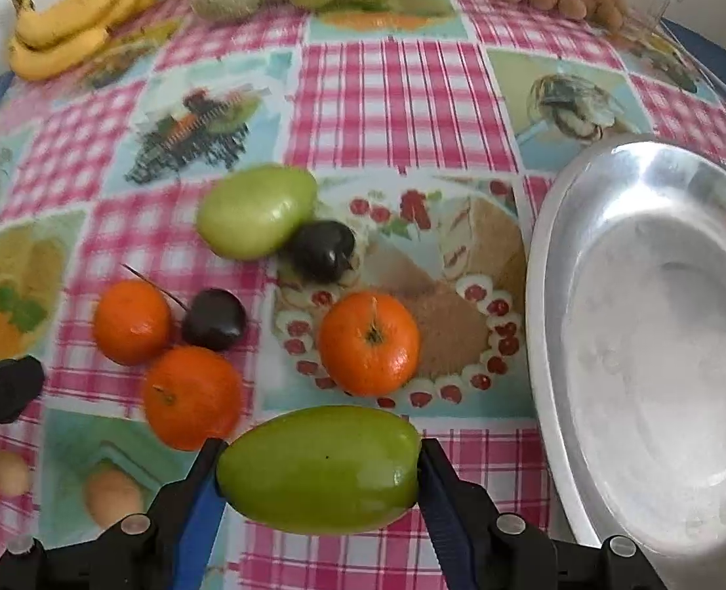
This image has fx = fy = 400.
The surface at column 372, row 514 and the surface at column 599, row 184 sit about 17cm from each other.
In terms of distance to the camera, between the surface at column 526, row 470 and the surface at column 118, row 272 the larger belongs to the surface at column 118, row 272.
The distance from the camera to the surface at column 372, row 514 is 9cm.
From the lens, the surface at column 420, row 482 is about 10cm away.
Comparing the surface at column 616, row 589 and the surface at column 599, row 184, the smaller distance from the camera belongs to the surface at column 616, row 589.
